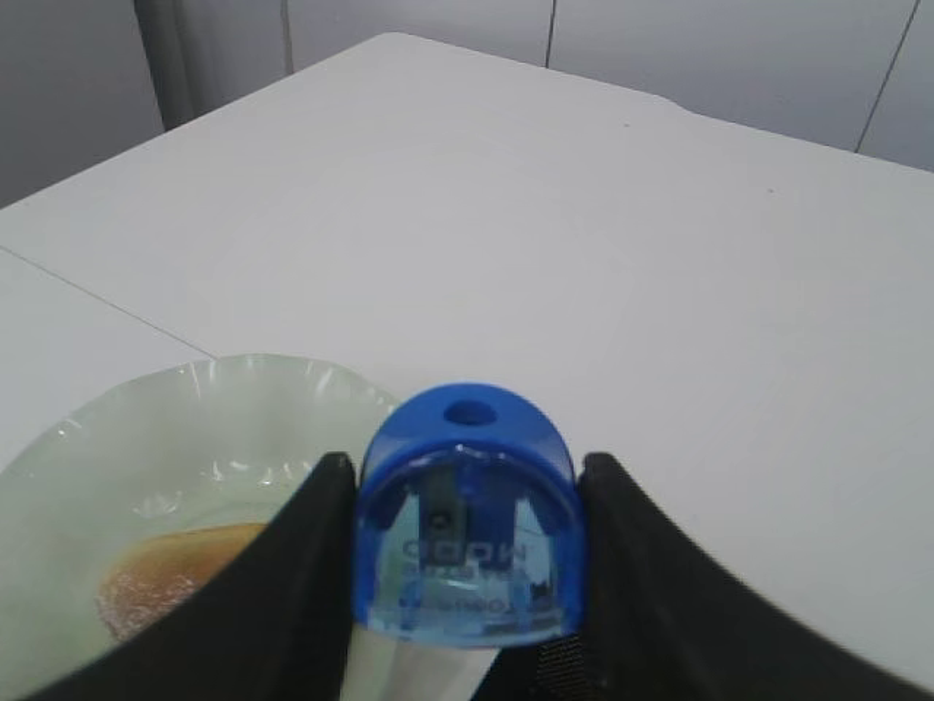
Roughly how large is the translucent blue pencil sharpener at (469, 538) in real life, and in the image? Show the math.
True size ≈ 4.0 cm
Edges: (469, 384), (469, 646)
Size in the image = 646 − 384 = 262 px
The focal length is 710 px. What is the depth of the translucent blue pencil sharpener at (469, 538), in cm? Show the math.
Depth = focal length × true size / size in the image = 710 × 4.0 / 262 = 10.8 cm
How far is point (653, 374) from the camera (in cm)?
48.7
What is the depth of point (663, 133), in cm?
78.3
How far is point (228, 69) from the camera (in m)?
1.315
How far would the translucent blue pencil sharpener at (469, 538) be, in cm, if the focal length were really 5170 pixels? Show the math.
Depth = focal length × true size / size in the image = 5170 × 4.0 / 262 = 78.9 cm
